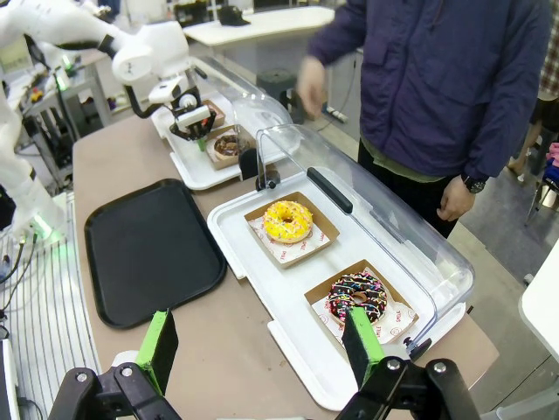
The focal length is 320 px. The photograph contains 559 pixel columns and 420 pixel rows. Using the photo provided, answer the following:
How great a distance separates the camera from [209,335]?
1.571 ft

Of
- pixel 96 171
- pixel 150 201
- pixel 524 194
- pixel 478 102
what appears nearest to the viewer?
pixel 478 102

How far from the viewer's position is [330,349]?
44.6cm

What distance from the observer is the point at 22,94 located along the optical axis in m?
1.261

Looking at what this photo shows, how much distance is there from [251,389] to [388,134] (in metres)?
0.612

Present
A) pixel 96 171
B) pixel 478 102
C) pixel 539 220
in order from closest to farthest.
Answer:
pixel 478 102, pixel 96 171, pixel 539 220

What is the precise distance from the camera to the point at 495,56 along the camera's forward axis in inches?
16.88

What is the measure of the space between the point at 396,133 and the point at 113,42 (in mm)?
682

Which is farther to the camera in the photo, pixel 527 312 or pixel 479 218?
pixel 479 218

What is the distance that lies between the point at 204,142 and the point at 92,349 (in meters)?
0.590

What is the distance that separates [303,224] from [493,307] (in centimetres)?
132.2

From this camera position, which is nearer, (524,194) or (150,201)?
(150,201)

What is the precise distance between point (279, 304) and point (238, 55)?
2574 millimetres

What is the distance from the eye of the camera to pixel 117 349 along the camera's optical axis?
459 mm

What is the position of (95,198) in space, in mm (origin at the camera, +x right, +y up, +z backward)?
(-479, 48, -724)

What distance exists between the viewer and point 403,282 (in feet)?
1.696

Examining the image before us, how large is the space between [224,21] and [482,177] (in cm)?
184.2

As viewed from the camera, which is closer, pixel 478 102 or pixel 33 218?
pixel 478 102

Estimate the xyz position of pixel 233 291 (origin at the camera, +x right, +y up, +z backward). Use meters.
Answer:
(-0.080, -0.130, -0.534)

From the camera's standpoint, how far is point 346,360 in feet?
1.424

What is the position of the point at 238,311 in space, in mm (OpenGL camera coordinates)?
(-68, -159, -507)

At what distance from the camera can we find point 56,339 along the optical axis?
0.584 metres

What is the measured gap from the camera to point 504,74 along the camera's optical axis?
43.7 centimetres
